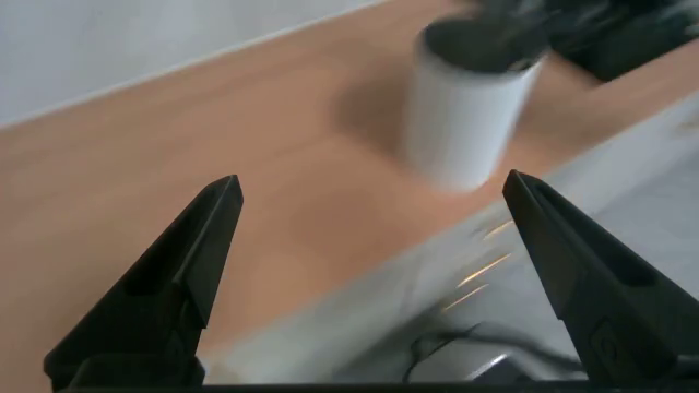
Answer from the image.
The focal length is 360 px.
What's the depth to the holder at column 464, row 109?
385 millimetres.
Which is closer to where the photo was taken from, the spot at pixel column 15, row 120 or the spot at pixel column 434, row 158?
The spot at pixel column 434, row 158.
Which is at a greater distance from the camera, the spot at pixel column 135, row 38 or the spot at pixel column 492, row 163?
The spot at pixel column 135, row 38.
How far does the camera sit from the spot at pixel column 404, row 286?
632 millimetres.
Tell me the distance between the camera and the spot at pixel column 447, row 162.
462 millimetres.
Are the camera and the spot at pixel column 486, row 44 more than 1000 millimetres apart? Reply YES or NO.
NO.
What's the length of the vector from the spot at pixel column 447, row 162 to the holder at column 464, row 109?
92 millimetres.
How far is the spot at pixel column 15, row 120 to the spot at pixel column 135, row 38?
273 millimetres.
